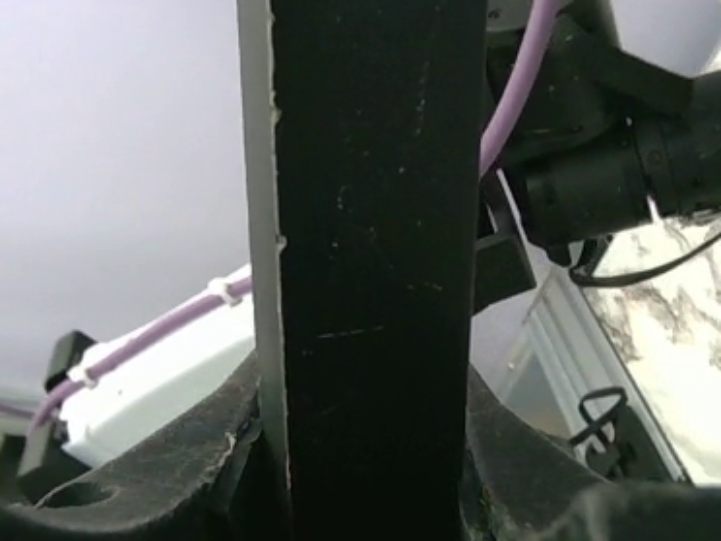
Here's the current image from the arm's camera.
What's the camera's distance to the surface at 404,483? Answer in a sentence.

I'd estimate 8.1 centimeters.

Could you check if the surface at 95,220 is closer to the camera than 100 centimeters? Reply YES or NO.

YES

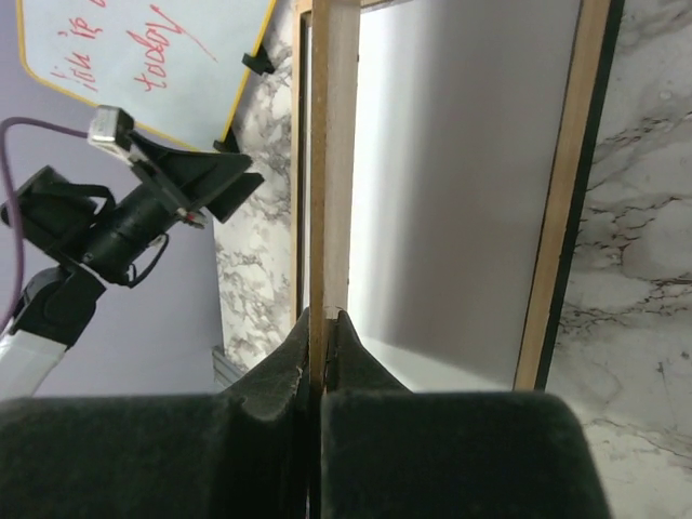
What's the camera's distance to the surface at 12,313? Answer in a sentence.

I'd estimate 42.3 centimeters.

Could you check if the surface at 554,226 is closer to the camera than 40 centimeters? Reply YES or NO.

YES

